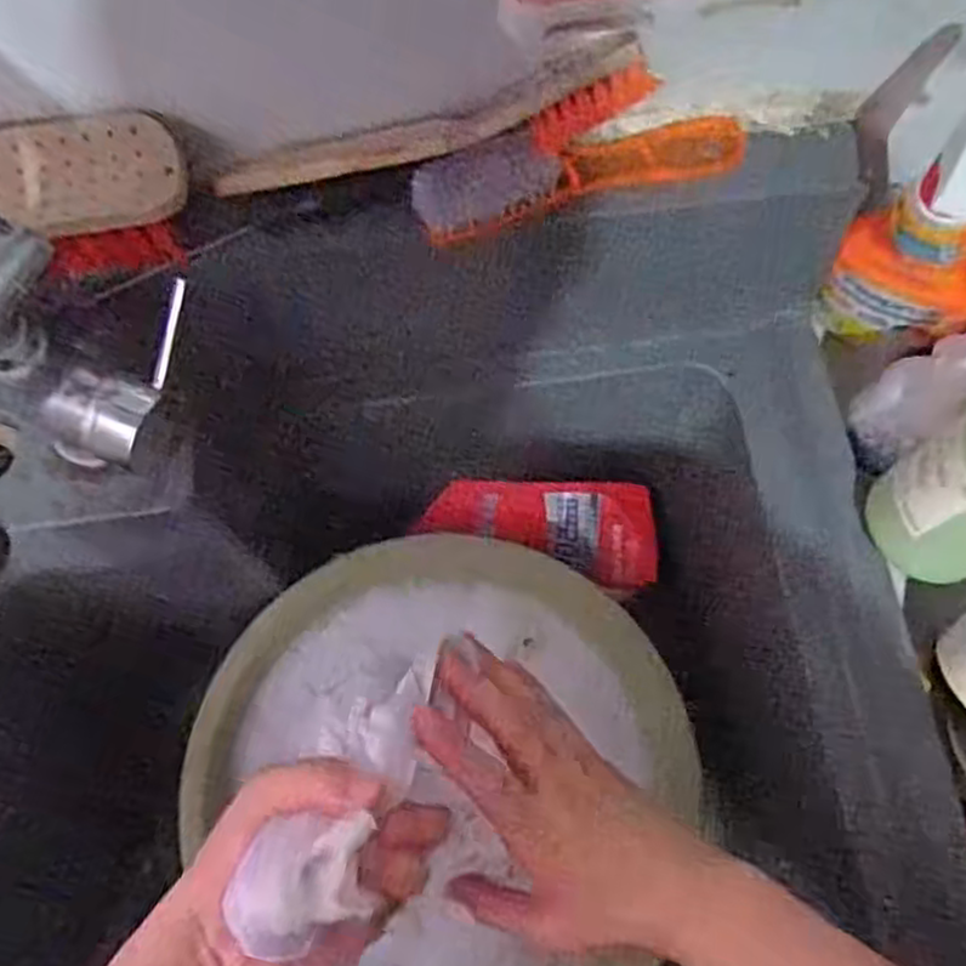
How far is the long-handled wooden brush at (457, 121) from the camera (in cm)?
45.8
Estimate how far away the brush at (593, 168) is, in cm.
48.0
